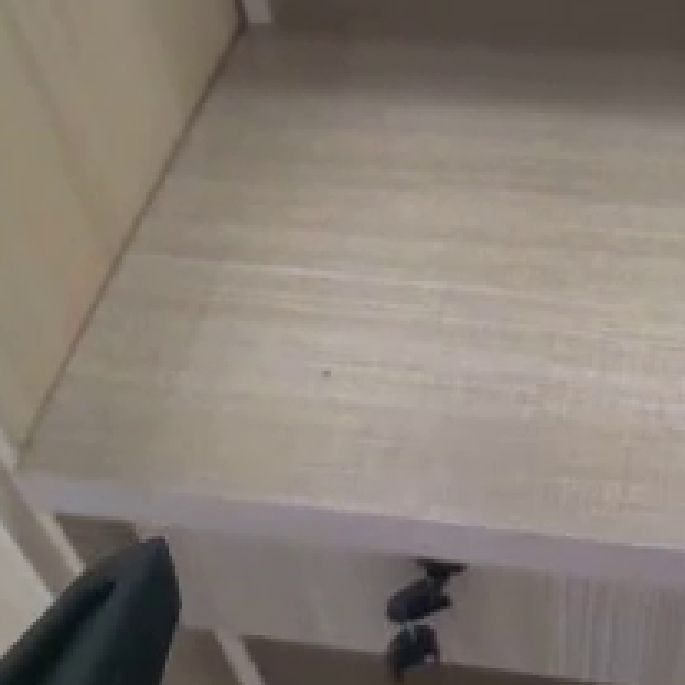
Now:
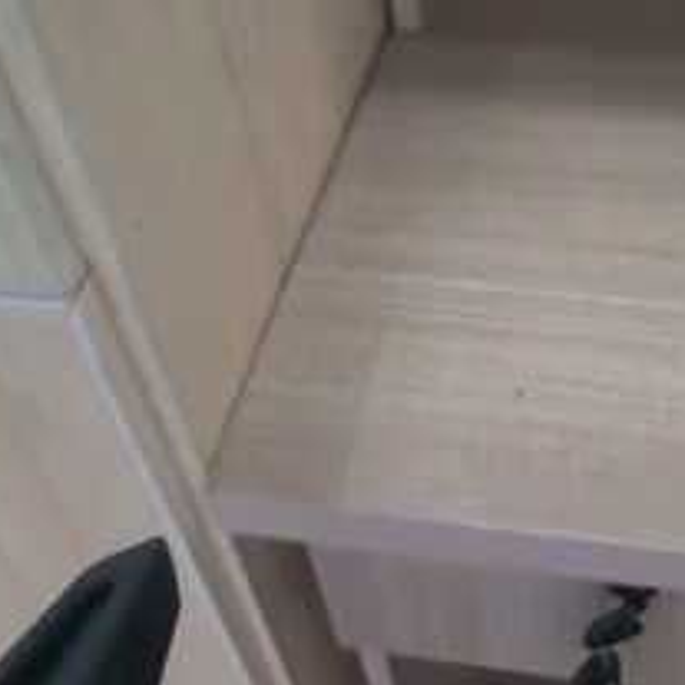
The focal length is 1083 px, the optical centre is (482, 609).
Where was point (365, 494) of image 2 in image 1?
[170, 472]
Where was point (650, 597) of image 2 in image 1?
[456, 571]
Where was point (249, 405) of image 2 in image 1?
[67, 388]
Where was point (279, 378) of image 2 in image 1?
[98, 362]
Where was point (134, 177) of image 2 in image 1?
out of view
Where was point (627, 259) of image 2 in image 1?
[444, 245]
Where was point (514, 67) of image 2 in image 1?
[357, 63]
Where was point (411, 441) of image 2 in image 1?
[219, 421]
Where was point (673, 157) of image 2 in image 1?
[500, 147]
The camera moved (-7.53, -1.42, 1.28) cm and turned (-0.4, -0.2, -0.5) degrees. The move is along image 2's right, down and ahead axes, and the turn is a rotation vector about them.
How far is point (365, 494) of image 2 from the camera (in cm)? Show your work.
Match in image 1: (170, 472)
Lens distortion: small
Without the rotation = (170, 472) rotated by (0.4, 0.2, 0.5) degrees = (175, 462)
Shift in x = 175 - 365 = -190 px
Pixels from centre = 175 - 482 = -307 px
Depth = (focal length · move right - pixels from centre · move ahead) / shift = (1083 · (-7.53) - (-307) · 1.28) / (-190) = (-8154.99 - (-392.96)) / (-190) = -7762.03 / (-190) = 40.9 cm
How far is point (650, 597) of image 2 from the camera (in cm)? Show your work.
Match in image 1: (456, 571)
Lens distortion: small
Without the rotation = (456, 571) rotated by (0.4, 0.2, 0.5) degrees = (460, 563)
Shift in x = 460 - 650 = -190 px
Pixels from centre = 460 - 482 = -22 px
Depth = (focal length · move right - pixels from centre · move ahead) / shift = (1083 · (-7.53) - (-22) · 1.28) / (-190) = (-8154.99 - (-28.16)) / (-190) = -8126.83 / (-190) = 42.8 cm
